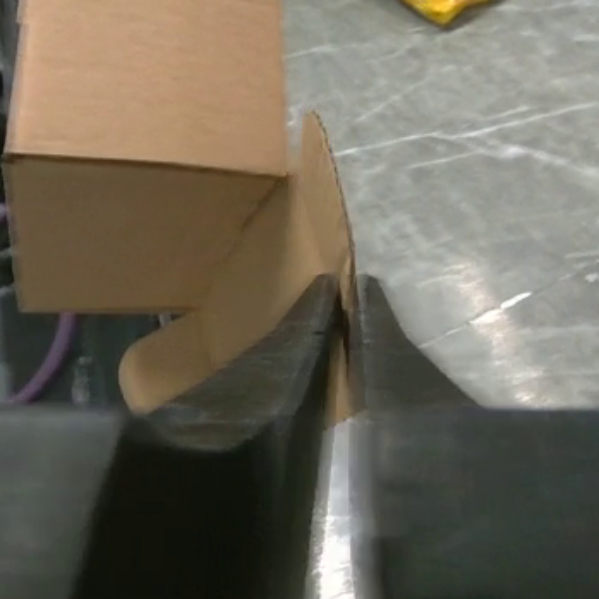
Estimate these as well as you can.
The box @ (x=148, y=139) lies roughly six centimetres from the fingertips.
